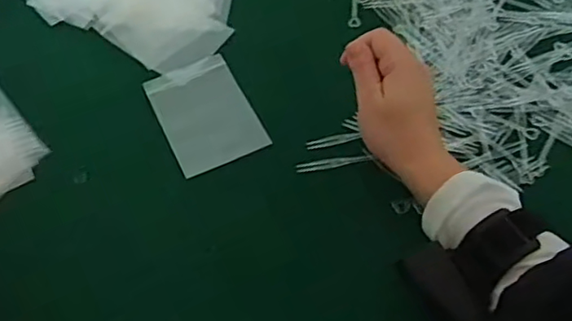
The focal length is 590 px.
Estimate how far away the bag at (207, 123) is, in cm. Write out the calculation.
Endpoints: (184, 67), (228, 163)
Real size ≈ 9.7 cm
Apparent size = sqrt((228 - 184)^2 + (163 - 67)^2) = 106 px
Distance from the camera = focal length * real size / apparent size = 590 * 9.7 / 106 = 54.0 cm
